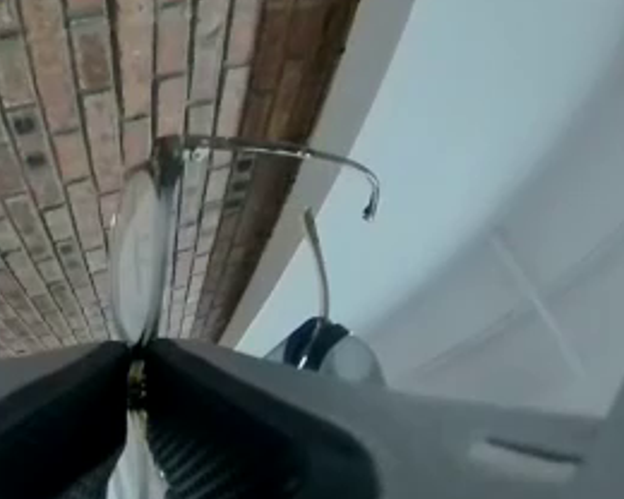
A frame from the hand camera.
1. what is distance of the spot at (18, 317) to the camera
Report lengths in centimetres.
Roughly 81.0 centimetres.
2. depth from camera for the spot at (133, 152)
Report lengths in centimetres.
Roughly 56.6 centimetres.
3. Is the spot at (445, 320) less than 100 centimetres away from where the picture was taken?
No.
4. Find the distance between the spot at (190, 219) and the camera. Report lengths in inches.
Roughly 34.5 inches.
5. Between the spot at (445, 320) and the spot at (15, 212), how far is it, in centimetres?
Roughly 181.4 centimetres.
